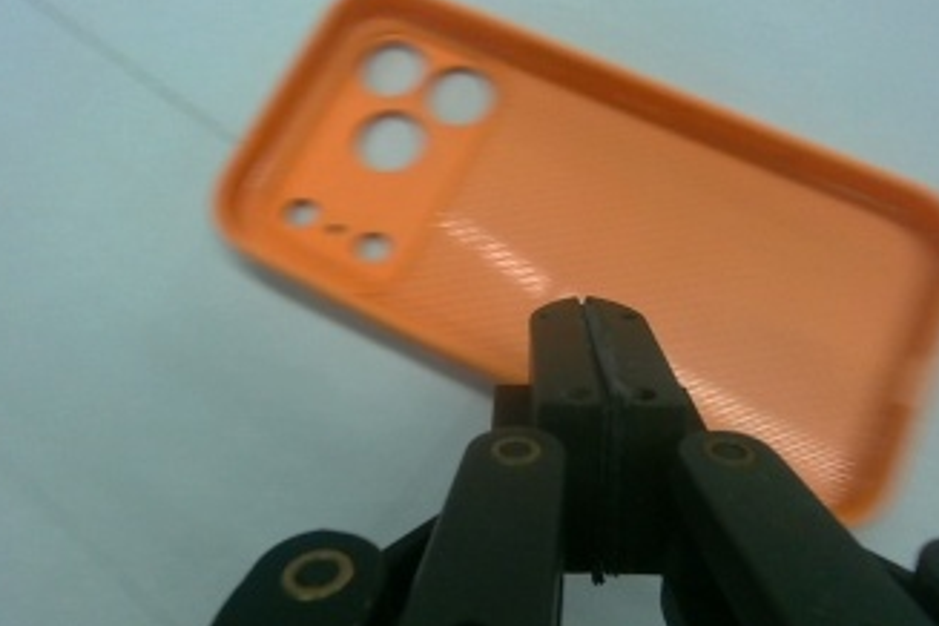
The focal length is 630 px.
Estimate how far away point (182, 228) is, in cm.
15.4
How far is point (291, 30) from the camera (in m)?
0.166
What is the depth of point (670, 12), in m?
0.157
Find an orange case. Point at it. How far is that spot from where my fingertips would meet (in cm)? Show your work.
Where the fingertips would meet: pixel (573, 357), depth ≈ 11.2 cm
Orange case: pixel (615, 193), depth ≈ 14.5 cm
Forward = object depth - fingertip depth = 14.5 - 11.2 = 3.3 cm
Right of the fingertips ≈ 1.2 cm
Down from the fingertips ≈ -3.6 cm
Distance = √(forward² + right² + down²) = √(3.3² + 1.2² + (-3.6)²) = 5.0 cm
